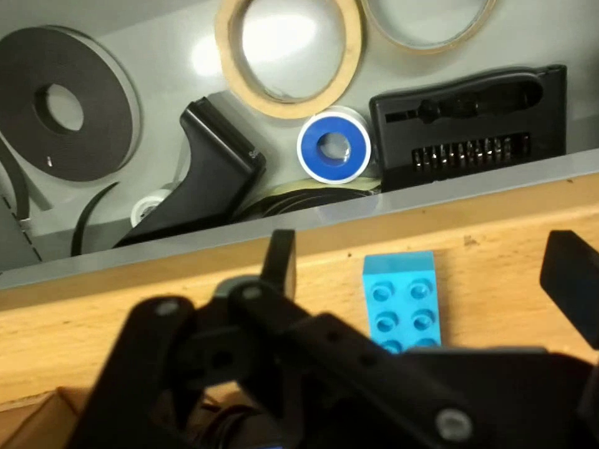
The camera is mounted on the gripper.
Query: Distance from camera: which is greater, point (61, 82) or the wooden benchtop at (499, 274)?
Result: point (61, 82)
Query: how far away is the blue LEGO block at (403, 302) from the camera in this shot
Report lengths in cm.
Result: 21.5 centimetres
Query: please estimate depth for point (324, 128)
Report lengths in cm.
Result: 33.9 centimetres
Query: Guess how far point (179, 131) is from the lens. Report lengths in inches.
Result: 14.8 inches
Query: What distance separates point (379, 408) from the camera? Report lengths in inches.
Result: 2.9 inches
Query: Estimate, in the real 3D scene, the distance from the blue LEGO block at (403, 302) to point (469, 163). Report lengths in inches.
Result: 6.2 inches
